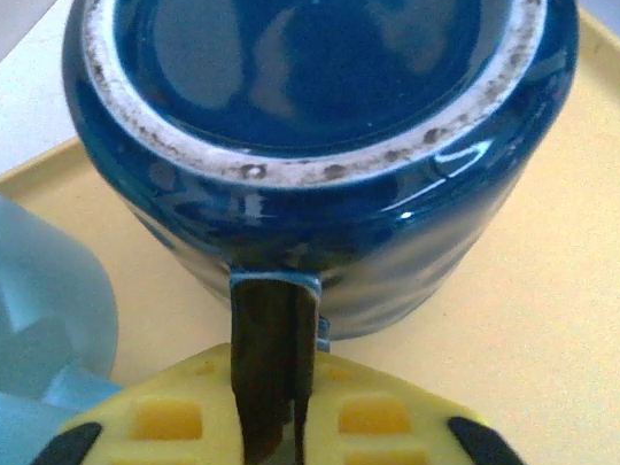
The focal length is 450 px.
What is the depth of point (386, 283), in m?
0.073
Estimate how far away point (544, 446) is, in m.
0.112
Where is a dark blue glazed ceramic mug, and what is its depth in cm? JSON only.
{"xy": [317, 107], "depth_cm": 6.3}
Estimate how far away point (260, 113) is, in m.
0.064
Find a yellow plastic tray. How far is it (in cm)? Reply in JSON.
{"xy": [524, 338], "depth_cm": 12.2}
